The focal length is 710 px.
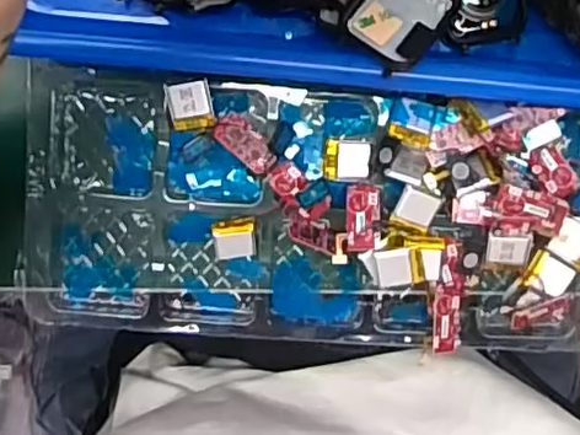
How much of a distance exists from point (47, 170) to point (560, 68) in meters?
0.230

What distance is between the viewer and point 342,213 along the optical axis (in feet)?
1.055

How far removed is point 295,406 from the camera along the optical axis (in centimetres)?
38.5

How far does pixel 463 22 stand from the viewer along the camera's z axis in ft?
0.971

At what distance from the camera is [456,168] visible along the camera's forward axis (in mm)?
303

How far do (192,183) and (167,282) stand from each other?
0.049 metres

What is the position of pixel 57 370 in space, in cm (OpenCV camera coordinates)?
(-18.4, 12.1, 57.0)

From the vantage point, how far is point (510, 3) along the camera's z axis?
0.970 feet

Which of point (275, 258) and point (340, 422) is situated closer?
point (275, 258)

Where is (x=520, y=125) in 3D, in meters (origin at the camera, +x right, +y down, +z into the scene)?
(0.099, -0.040, 0.305)

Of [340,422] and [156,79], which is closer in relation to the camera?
[156,79]

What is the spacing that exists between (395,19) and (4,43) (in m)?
0.155

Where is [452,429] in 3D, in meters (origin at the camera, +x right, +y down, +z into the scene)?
(0.080, 0.104, 0.346)

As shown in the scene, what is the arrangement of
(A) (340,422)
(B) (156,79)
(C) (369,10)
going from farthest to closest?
(A) (340,422)
(B) (156,79)
(C) (369,10)

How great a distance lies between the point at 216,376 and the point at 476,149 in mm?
219

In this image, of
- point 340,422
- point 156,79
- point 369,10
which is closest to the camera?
point 369,10

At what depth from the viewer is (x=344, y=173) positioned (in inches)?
12.62

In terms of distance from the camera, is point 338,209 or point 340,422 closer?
point 338,209

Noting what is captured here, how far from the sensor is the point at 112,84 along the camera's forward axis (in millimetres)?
322

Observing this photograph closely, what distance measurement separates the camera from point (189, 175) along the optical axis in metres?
0.326

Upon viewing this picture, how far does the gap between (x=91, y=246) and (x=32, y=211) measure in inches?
1.26

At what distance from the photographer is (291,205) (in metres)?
0.313

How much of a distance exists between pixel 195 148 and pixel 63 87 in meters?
0.066
